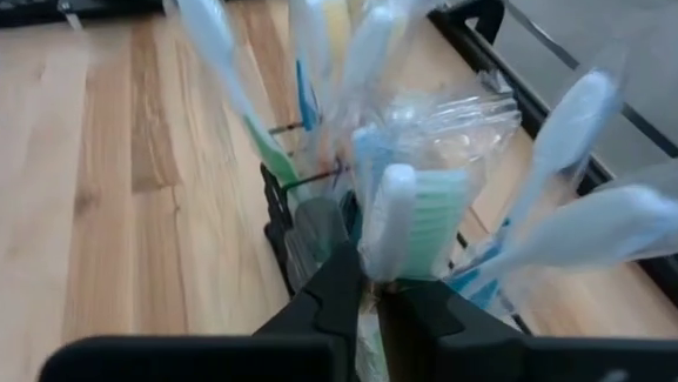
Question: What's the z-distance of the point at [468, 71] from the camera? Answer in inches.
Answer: 16.7 inches

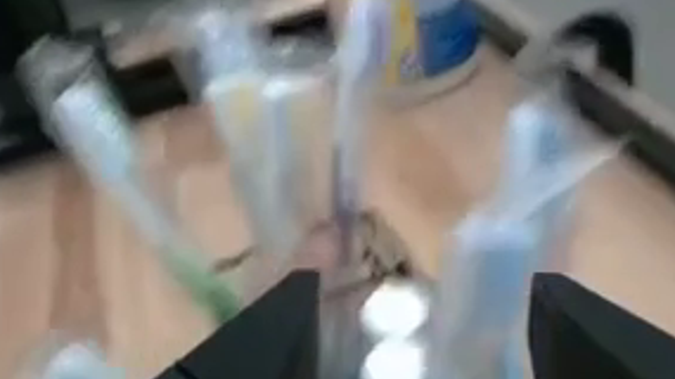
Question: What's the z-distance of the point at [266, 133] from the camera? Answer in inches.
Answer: 8.6 inches

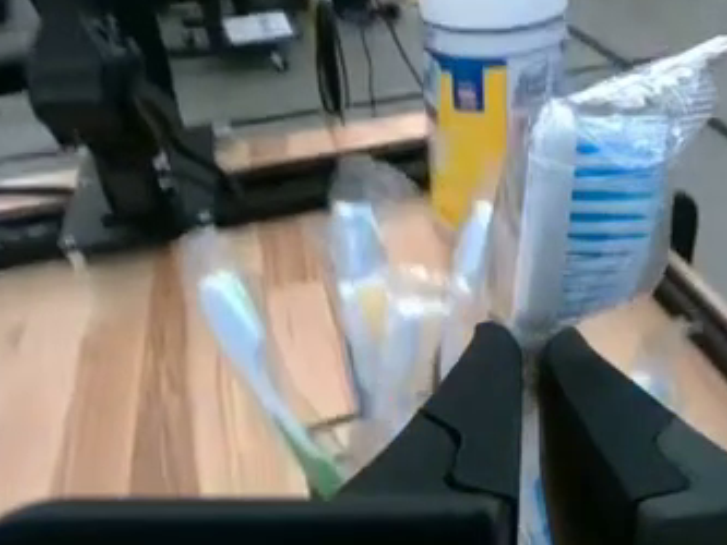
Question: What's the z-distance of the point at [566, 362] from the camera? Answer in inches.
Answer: 3.4 inches

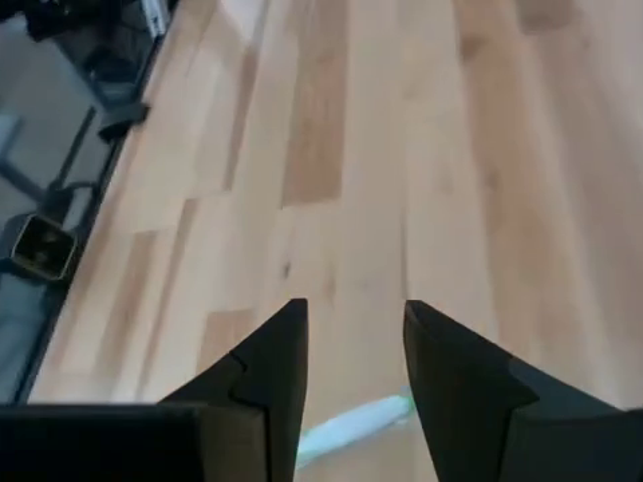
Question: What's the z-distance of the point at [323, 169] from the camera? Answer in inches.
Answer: 12.3 inches

